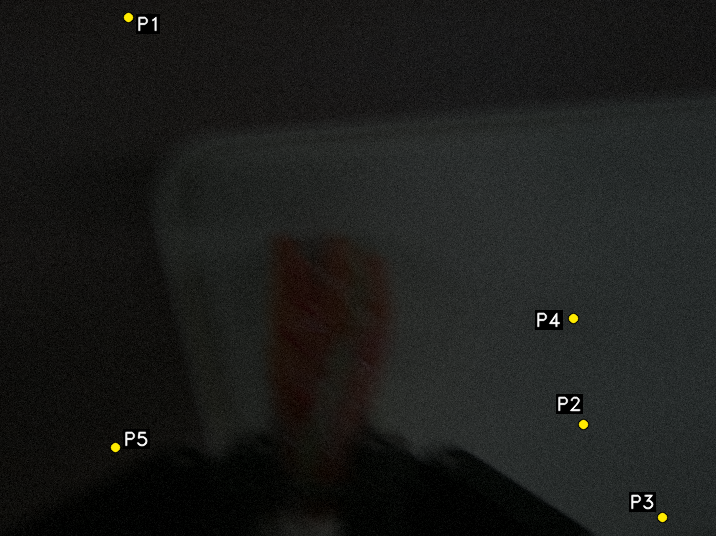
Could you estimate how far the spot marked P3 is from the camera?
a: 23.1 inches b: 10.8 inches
b
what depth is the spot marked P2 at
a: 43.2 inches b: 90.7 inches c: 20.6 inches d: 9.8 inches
d
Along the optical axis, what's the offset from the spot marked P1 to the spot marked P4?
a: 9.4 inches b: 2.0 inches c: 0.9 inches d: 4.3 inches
b
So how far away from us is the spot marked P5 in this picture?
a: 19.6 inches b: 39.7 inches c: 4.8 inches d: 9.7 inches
d
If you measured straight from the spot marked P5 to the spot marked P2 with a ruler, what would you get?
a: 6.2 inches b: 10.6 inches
b
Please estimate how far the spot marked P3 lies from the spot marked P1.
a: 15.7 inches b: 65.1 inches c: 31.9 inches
a
